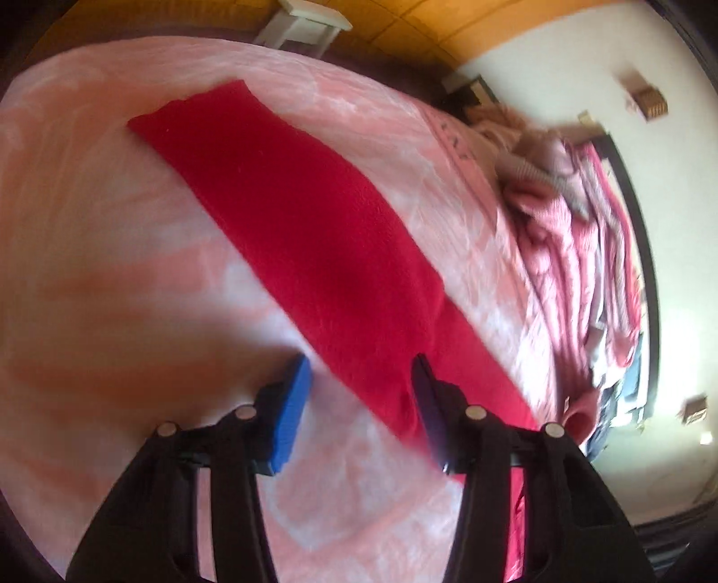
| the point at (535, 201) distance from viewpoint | 28.5 cm. |
